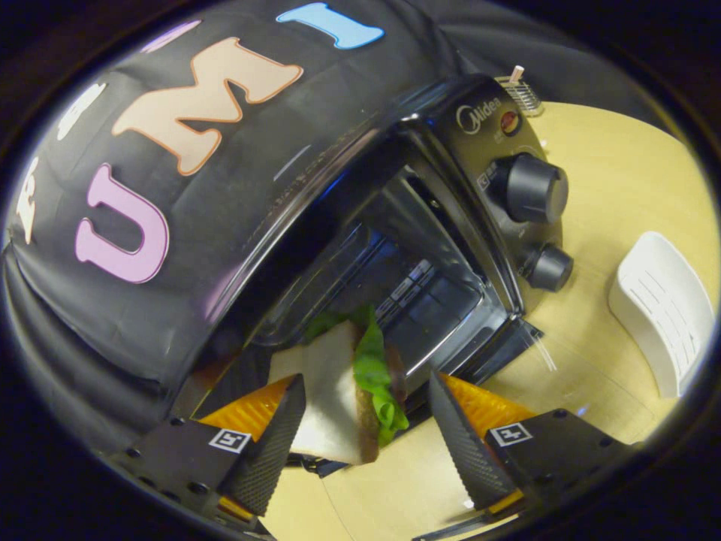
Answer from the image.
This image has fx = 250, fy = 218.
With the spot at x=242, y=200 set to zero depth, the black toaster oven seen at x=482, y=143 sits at -0.416 m.
